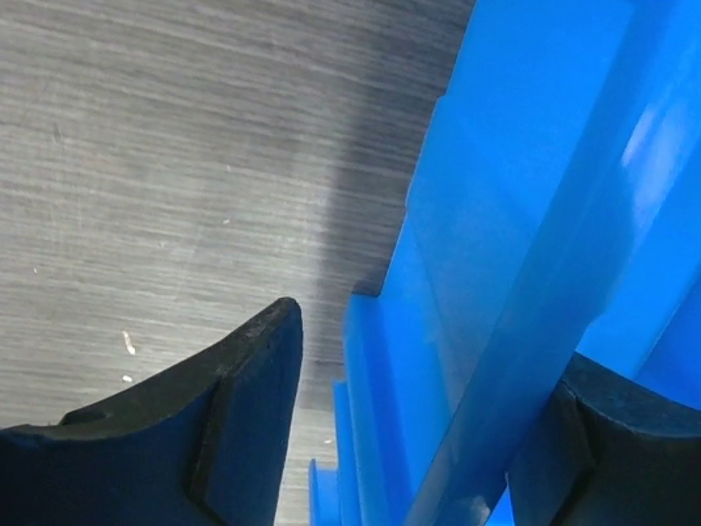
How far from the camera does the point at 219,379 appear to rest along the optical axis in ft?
0.306

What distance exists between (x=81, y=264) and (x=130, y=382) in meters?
0.054

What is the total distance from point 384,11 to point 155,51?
66mm

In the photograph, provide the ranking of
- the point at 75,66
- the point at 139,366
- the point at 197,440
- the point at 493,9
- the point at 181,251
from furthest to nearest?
the point at 139,366 → the point at 181,251 → the point at 75,66 → the point at 493,9 → the point at 197,440

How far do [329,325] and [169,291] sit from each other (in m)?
0.059

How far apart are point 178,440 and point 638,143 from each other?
0.067 metres

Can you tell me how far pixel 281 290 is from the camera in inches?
8.21

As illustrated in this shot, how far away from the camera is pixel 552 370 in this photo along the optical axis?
8.6 cm

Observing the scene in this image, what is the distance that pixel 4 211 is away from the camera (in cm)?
18.5

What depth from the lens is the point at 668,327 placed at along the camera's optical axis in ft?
0.755

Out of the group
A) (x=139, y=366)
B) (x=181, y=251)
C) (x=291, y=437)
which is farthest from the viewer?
(x=291, y=437)

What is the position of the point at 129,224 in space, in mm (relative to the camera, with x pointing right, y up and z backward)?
(-71, 12, -190)

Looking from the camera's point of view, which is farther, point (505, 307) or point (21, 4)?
point (21, 4)

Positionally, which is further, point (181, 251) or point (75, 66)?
point (181, 251)

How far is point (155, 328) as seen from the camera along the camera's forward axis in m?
0.214

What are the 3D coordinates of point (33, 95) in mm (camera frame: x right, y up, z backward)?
(-89, 47, -166)

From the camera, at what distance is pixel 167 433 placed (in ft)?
0.225

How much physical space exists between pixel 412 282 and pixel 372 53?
6.9 centimetres

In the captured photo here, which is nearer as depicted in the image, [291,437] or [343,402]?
[343,402]

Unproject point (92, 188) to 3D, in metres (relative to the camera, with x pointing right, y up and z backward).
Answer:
(-0.079, 0.023, -0.182)

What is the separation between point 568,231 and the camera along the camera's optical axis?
0.075 m

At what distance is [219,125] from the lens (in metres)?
0.174

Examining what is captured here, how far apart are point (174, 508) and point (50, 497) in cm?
2.1
